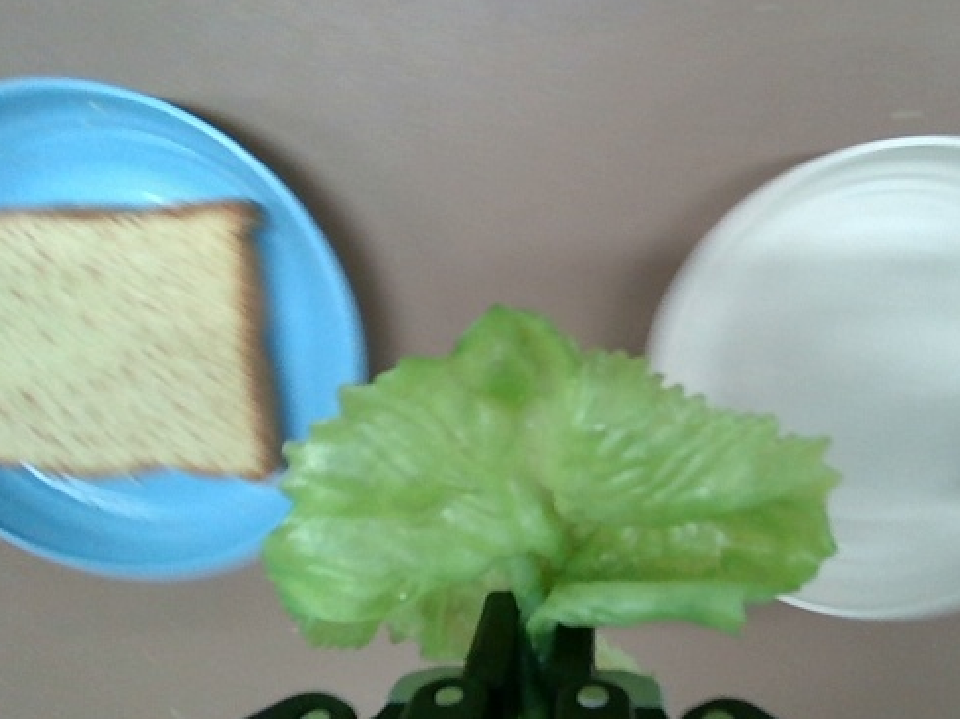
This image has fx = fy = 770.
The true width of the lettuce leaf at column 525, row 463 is 6 cm.
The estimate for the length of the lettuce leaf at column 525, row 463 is 11 cm.
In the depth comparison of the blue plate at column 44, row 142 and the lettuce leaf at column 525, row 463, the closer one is the lettuce leaf.
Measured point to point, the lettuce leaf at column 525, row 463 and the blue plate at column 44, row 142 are 27 cm apart.
